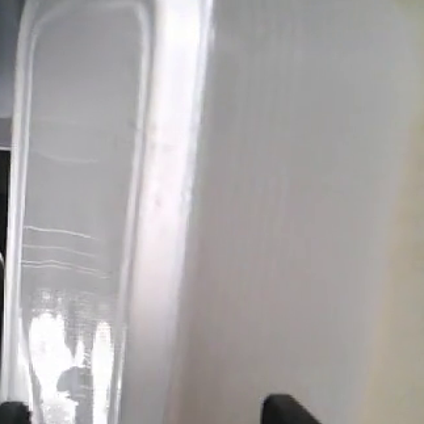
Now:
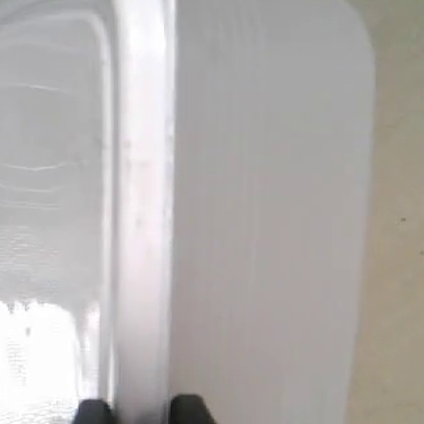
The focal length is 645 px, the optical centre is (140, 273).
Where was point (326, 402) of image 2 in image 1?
out of view
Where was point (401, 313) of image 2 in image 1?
out of view
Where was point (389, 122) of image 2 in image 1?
out of view
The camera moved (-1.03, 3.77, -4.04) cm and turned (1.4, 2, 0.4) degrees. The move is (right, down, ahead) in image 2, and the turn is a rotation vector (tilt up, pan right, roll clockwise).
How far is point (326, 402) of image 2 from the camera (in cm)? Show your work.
In image 1: out of view, so can't triangulate
Estimated depth: about 19.6 cm
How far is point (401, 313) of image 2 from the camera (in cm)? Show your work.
In image 1: out of view, so can't triangulate
Estimated depth: about 17.5 cm
